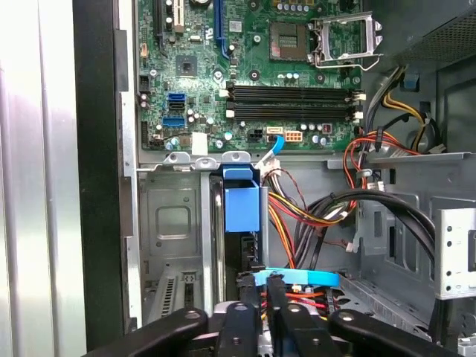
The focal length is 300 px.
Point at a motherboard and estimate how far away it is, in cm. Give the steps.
Location: (228, 74)
Edges: (139, 76), (360, 76)
Span in pixels = 360 - 139 = 221 px
Physical span ~ 24.3 cm
Distance = focal length * physical span / span in pixels = 300 * 24.3 / 221 = 33.0 cm
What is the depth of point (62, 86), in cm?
30.2
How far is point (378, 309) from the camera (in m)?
0.262
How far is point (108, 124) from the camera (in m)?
0.146
